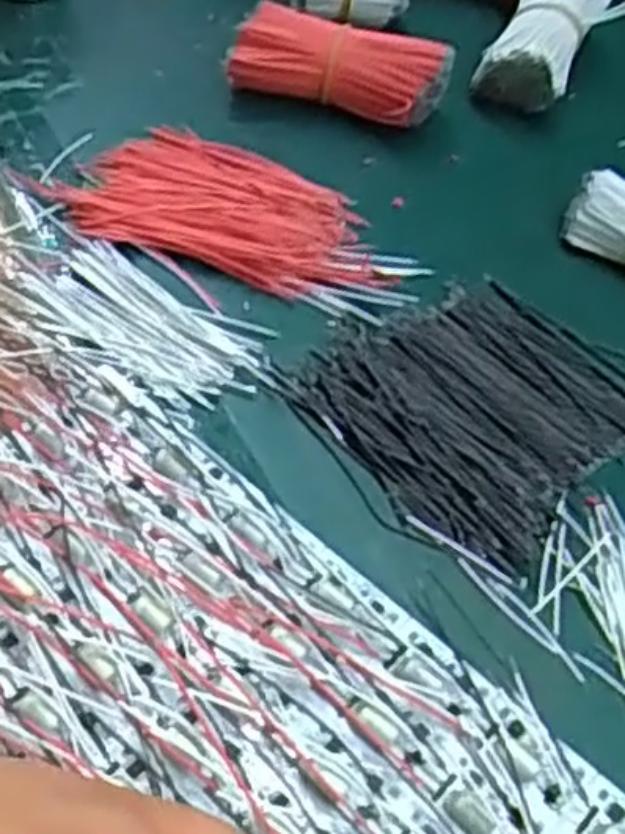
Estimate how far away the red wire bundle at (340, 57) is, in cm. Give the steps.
Edges: (233, 41), (444, 91)
Real span ≈ 9.6 cm
Span in the image = sqrt((444 - 233)^2 + (91 - 41)^2) = 217 px
Focal length ≈ 1020 px
Depth = focal length * real span / span in the image = 1020 * 9.6 / 217 = 45.1 cm
